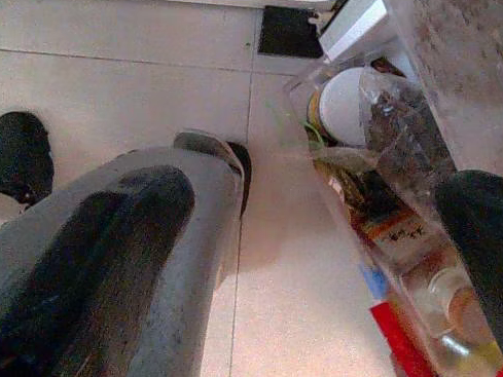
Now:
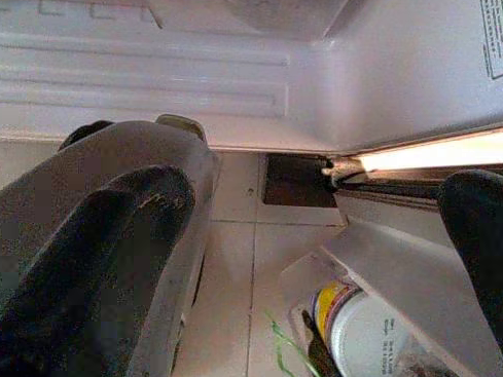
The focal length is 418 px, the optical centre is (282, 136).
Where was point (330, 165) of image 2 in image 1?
[316, 16]
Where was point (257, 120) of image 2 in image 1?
out of view
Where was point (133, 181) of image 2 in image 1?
on the gripper
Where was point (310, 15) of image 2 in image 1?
out of view
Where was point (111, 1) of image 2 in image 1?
out of view
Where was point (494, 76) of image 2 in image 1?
out of view
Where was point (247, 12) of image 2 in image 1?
out of view
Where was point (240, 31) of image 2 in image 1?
out of view
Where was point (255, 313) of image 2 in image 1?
hidden
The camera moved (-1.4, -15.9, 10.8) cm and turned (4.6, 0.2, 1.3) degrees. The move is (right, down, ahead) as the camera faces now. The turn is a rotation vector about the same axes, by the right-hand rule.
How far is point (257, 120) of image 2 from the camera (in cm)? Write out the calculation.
Match in image 1: out of view, so can't triangulate
Estimated depth: about 44.7 cm
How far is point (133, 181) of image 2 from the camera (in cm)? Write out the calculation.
Match in image 1: it moves with the camera, so can't triangulate
Estimated depth: about 8.7 cm
